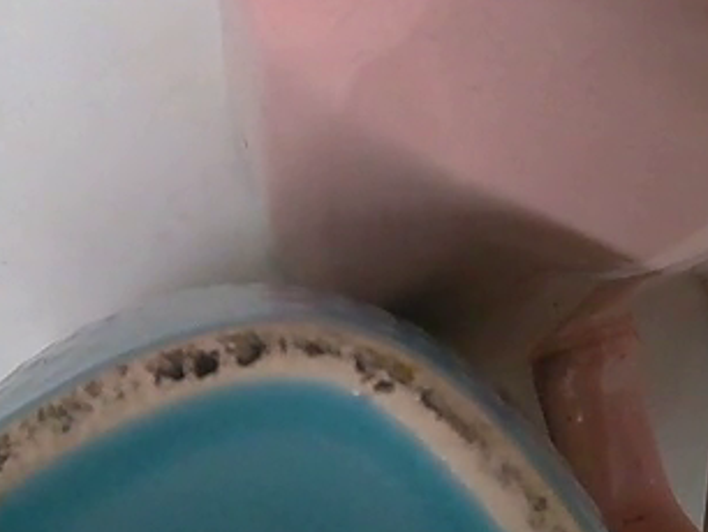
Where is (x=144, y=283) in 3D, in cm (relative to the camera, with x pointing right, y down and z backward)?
(-3.6, 0.3, -15.4)

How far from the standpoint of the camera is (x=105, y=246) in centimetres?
15.5

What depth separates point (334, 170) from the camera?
86mm

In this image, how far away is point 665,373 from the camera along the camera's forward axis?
15.8 cm

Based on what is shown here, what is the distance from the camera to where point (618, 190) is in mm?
69

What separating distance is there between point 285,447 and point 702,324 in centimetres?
12.2

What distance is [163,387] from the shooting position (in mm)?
54

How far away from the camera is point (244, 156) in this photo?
159 millimetres

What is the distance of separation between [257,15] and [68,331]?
91mm

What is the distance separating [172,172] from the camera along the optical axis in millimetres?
158

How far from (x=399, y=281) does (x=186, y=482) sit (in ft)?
0.168

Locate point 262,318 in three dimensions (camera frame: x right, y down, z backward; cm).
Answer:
(-0.6, 0.3, -5.7)

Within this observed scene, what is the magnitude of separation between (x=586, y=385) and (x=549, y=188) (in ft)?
0.215

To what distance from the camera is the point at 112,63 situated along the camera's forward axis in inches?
6.34

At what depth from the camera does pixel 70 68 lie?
0.160 m

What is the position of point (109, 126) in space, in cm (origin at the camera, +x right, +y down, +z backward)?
(-4.3, -2.5, -15.9)

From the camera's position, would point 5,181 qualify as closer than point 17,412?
No

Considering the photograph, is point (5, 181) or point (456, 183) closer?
point (456, 183)

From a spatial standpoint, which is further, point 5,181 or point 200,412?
point 5,181
